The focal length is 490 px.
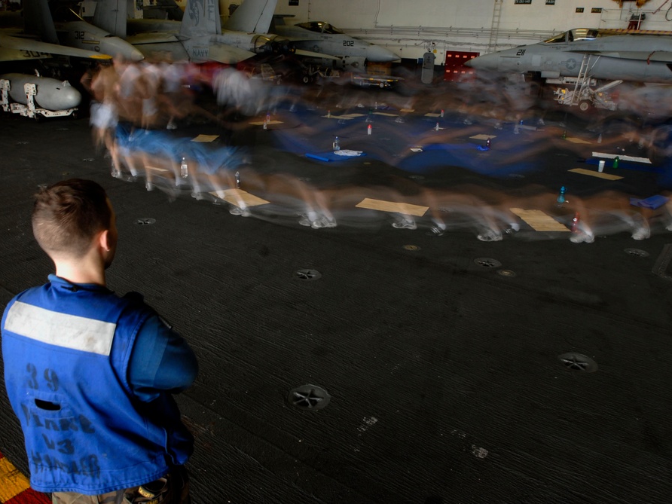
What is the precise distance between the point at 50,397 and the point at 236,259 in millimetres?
3920

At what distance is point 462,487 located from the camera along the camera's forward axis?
8.58 ft

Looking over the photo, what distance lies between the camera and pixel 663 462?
2832 millimetres

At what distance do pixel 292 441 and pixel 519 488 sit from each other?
4.15 ft

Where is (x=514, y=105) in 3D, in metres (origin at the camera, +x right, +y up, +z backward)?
(6.90, 5.64, -19.10)

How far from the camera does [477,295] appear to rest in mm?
4729

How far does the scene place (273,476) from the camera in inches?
104

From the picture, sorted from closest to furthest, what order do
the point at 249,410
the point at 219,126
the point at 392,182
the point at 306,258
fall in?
the point at 249,410
the point at 306,258
the point at 392,182
the point at 219,126

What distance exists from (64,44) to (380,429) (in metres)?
19.5

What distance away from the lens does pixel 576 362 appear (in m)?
3.75

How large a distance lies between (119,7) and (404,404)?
780 inches

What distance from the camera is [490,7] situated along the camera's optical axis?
24.2 metres

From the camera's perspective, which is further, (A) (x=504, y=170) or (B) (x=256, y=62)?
(B) (x=256, y=62)

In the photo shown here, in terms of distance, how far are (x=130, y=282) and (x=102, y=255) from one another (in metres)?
3.40

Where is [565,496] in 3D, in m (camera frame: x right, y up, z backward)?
(1.20, -1.28, -2.59)

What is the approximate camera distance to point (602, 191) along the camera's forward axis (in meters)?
8.37

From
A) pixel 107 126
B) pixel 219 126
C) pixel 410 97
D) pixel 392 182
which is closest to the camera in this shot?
pixel 392 182

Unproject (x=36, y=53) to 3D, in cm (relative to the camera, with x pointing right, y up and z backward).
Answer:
(-875, 579, -1418)

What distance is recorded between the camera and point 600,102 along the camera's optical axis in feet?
58.1

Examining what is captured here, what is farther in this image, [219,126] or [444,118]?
[444,118]

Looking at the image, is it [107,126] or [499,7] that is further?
[499,7]

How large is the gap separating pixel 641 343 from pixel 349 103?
51.3ft

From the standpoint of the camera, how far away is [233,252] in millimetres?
5491
